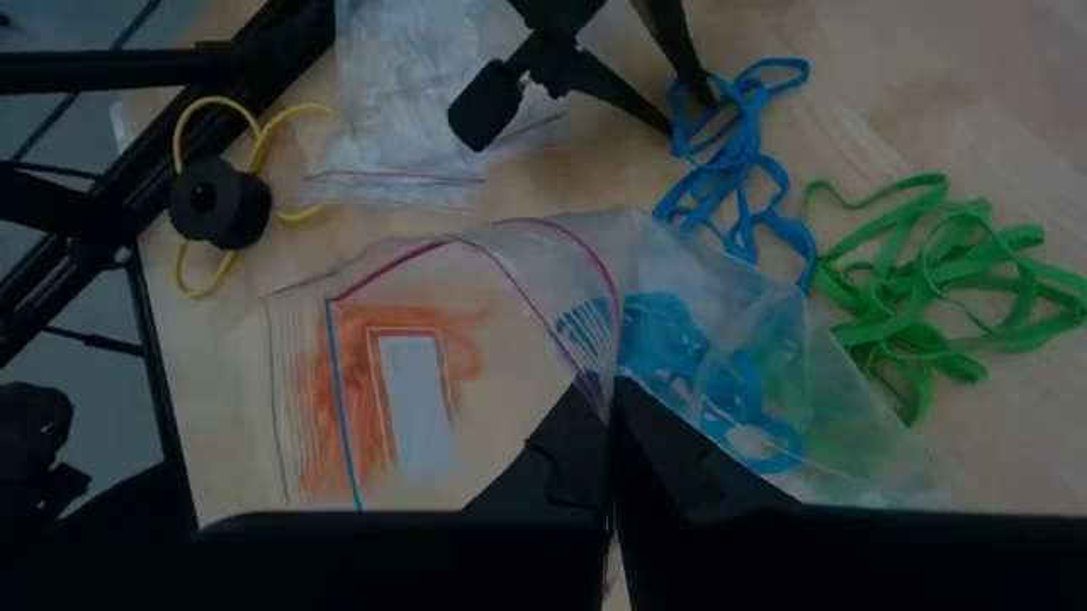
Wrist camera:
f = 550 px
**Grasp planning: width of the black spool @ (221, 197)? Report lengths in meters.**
About 0.075 m

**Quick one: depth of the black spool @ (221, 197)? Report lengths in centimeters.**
About 41.9 cm

